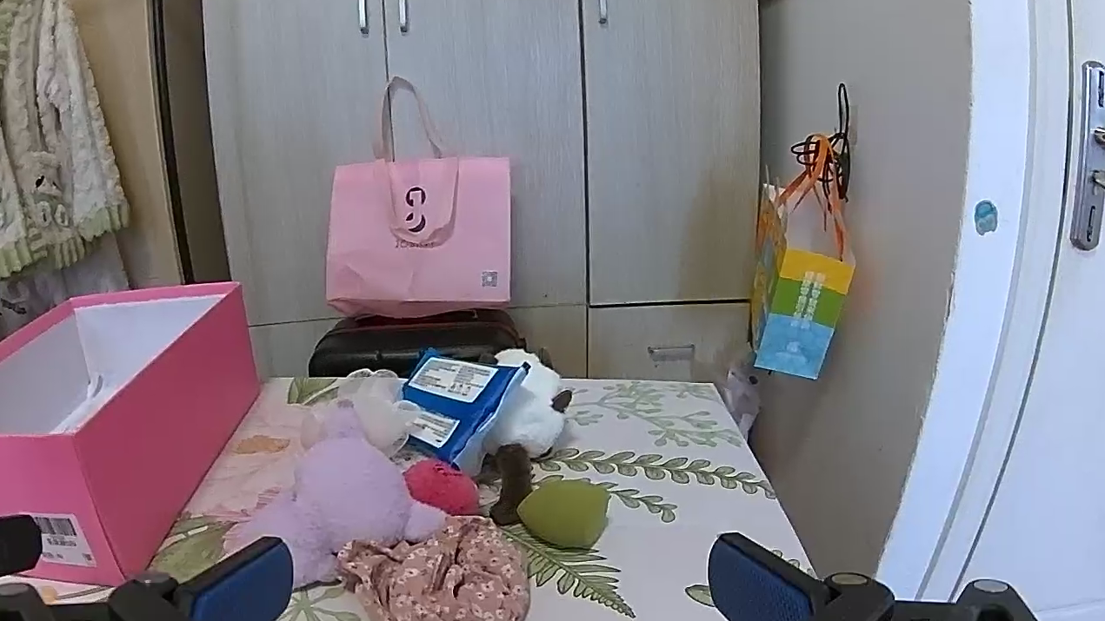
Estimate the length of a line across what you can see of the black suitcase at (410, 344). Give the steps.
Actual size ≈ 35.8 cm
Opposite edges: (314, 351), (523, 338)
Apparent size = √((523 − 314)² + (351 − 338)²) = 209 px
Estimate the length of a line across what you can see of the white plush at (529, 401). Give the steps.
Actual size ≈ 6.8 cm
Opposite edges: (524, 447), (535, 355)
Apparent size = √((535 − 524)² + (447 − 355)²) = 93 px
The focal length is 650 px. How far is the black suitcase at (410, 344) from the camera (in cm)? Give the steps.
Depth = focal length × actual size ÷ apparent size = 650 × 35.8 ÷ 209 = 111.3 cm
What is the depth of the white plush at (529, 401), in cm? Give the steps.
Depth = focal length × actual size ÷ apparent size = 650 × 6.8 ÷ 93 = 47.5 cm
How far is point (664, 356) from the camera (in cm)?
130.0
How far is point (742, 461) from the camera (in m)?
0.47
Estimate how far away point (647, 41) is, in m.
1.02
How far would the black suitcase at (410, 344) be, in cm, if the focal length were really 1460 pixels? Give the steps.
Depth = focal length × actual size ÷ apparent size = 1460 × 35.8 ÷ 209 = 250.1 cm
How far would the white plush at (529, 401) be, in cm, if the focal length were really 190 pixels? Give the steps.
Depth = focal length × actual size ÷ apparent size = 190 × 6.8 ÷ 93 = 13.9 cm
